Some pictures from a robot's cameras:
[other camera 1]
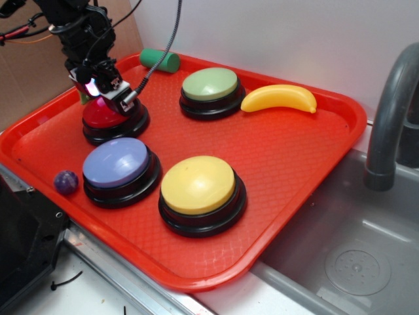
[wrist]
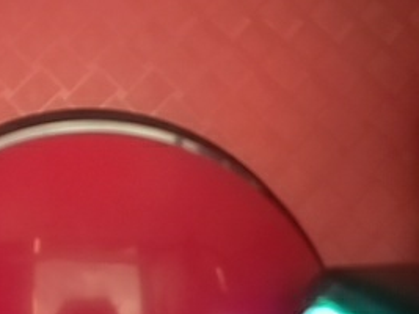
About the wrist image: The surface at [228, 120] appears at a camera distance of 11.2 cm.
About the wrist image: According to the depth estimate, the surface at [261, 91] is 11.5 cm from the camera.
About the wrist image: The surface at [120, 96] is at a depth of 10.6 cm.
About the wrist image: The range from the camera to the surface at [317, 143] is 11.7 cm.
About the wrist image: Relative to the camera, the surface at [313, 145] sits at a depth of 11.7 cm.
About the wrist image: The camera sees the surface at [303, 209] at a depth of 11.4 cm.
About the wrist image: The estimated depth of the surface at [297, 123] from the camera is 11.7 cm.
